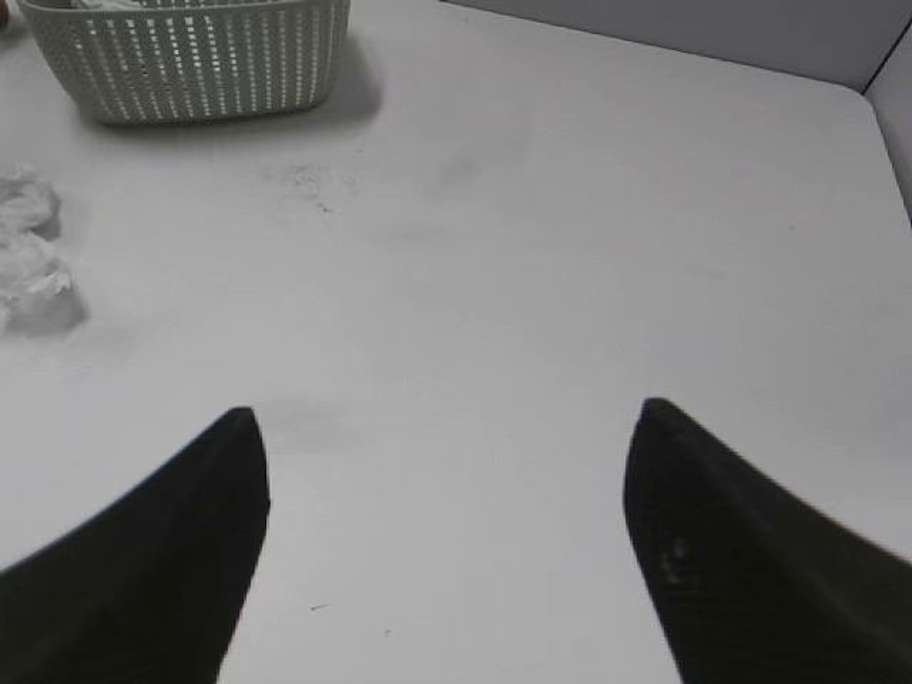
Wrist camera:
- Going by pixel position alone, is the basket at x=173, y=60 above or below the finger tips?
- above
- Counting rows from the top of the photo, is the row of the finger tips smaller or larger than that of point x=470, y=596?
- smaller
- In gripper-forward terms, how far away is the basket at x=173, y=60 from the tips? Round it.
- ~37 cm
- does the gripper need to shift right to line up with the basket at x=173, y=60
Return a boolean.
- false
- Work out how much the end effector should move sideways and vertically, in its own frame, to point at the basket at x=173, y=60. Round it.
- left: 17 cm / up: 4 cm
